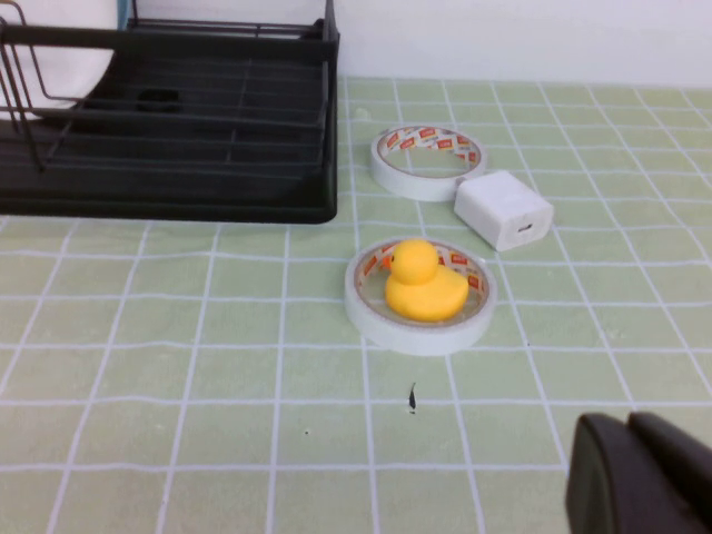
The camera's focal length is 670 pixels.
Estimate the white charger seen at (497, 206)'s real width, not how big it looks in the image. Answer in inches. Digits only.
2.6
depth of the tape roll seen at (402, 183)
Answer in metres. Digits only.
0.518
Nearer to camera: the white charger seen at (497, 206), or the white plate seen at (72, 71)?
white charger
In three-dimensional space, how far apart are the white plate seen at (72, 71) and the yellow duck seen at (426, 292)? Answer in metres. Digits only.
0.349
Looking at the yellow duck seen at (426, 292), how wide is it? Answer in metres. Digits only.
0.048
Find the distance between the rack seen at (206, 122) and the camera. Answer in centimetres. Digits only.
51.7
